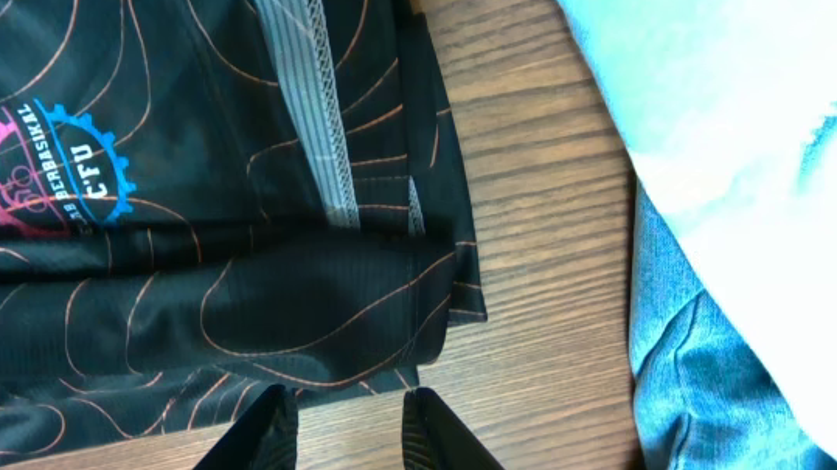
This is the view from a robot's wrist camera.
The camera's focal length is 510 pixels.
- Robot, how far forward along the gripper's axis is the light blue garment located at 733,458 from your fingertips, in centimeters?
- 7.3 centimeters
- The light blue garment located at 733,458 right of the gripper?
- yes
